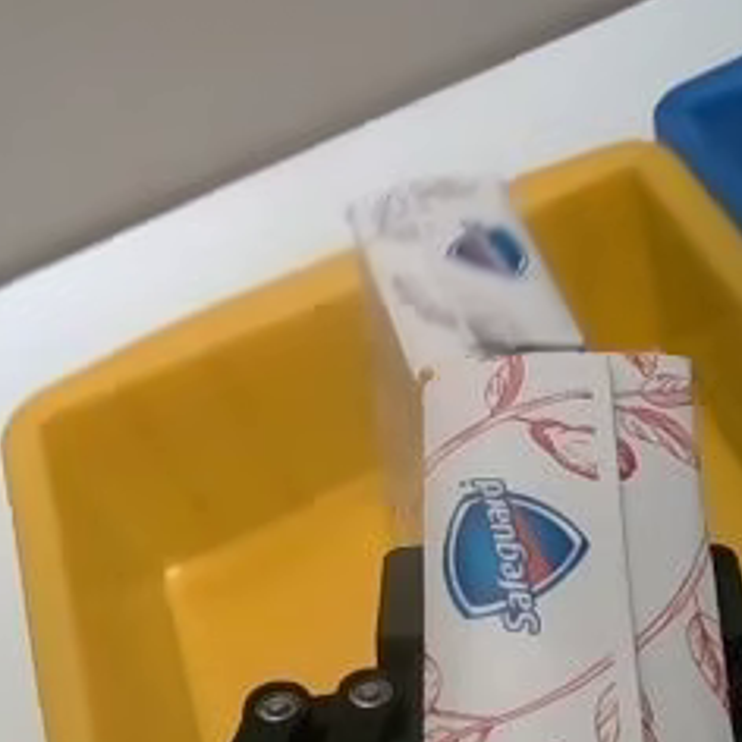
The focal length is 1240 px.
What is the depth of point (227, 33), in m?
0.41
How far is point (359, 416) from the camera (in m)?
0.32
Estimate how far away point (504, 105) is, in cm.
44.4
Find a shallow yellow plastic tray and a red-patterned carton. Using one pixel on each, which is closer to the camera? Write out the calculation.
Shallow yellow plastic tray: at (196, 504), depth ≈ 32.3 cm
Red-patterned carton: at (573, 658), depth ≈ 14.2 cm
Compare the depths: 14.2 < 32.3
Closer: red-patterned carton
